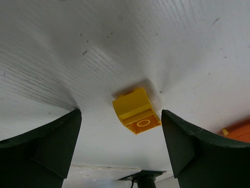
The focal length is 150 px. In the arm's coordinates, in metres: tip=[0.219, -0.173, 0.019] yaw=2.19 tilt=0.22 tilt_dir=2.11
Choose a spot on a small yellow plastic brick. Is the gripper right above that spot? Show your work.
Small yellow plastic brick: pixel (136, 111)
Where the gripper would land: (120, 112)
Offset right in the picture ~ 0.013 m
Offset up in the picture ~ 0.013 m
Picture right, in the arm's axes = (cos(yaw), sin(yaw)) = (cos(2.19), sin(2.19)) = (-0.580, 0.814)
Picture up, in the arm's axes = (-sin(yaw), cos(yaw)) = (-0.814, -0.580)
Move = offset right * picture right + offset up * picture up = 0.013 * (-0.580, 0.814) + 0.013 * (-0.814, -0.580) = (-0.018, 0.003) m
Goal = tip + move = (0.219, -0.173) + (-0.018, 0.003) = (0.201, -0.170) m
Length of the move = sqrt((-0.018)**2 + 0.003**2) = 0.018 m
Lined up (within 0.02 m)? 0.018 < 0.02, so yes
